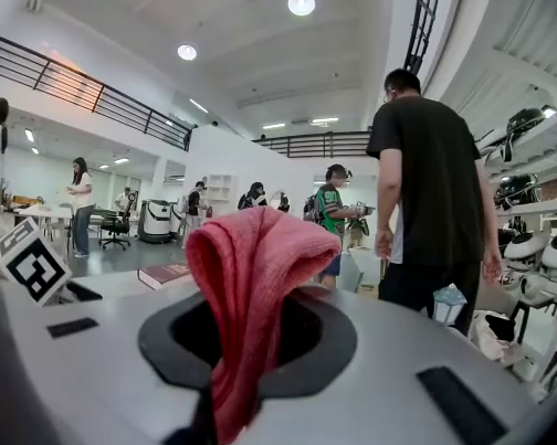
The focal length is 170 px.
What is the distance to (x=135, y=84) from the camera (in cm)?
235.4

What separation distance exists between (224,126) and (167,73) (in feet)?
9.649

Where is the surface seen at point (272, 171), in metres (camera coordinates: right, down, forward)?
(-0.122, -1.134, 3.606)

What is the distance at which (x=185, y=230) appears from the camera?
367.0cm

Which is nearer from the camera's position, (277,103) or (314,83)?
(314,83)

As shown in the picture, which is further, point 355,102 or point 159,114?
point 355,102

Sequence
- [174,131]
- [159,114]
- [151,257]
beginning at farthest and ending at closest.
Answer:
[174,131]
[159,114]
[151,257]

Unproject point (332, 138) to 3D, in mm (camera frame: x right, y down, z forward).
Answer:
(1680, -2461, 4562)

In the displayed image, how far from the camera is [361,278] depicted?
2.018 meters

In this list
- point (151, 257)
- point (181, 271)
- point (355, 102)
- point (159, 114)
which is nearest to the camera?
point (181, 271)

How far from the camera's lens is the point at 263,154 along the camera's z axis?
3594 millimetres

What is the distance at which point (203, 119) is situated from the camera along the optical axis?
4.981 meters

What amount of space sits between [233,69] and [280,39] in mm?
1808

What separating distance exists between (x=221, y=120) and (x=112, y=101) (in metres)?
3.860

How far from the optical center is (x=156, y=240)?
3308mm

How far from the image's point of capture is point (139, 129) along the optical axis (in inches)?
114.93

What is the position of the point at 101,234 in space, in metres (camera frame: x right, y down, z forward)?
(-3.622, 0.431, 2.357)

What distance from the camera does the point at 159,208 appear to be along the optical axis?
3.302 m

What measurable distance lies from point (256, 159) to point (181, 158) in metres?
2.449

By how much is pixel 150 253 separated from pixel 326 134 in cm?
549.8

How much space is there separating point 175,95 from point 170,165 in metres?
2.311

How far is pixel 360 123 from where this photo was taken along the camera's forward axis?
17.758ft

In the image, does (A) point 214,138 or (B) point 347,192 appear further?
(B) point 347,192
